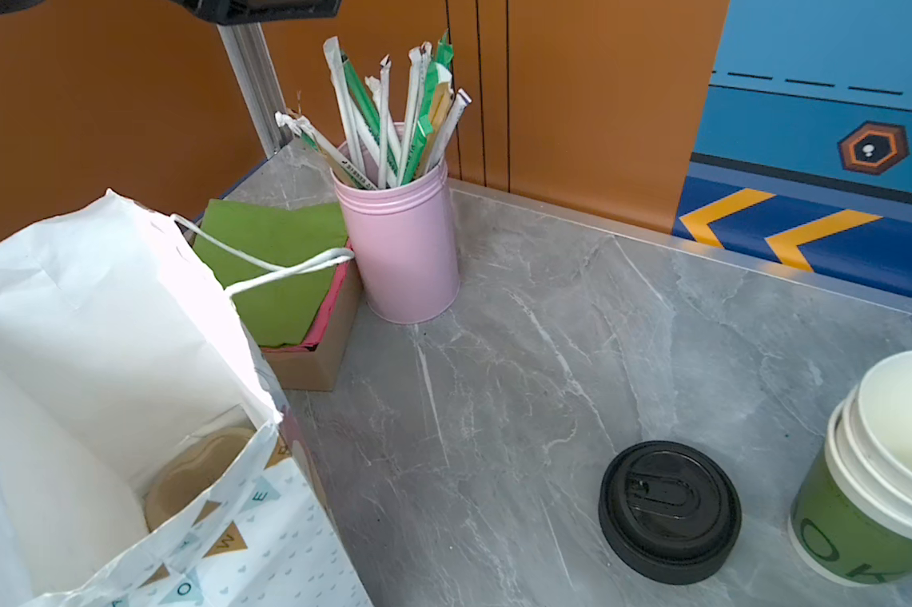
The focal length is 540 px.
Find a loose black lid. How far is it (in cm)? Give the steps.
Position in the image: (669, 511)
Opposite edges: (638, 572), (698, 451)
Apparent size = √((698 − 638)² + (572 − 451)²) = 135 px
True size ≈ 9.1 cm
Depth = focal length × true size / apparent size = 540 × 9.1 / 135 = 36.4 cm
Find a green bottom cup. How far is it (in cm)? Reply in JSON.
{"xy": [859, 528], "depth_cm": 30.3}
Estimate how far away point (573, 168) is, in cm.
63.1
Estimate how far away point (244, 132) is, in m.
0.859
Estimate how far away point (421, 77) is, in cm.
44.3
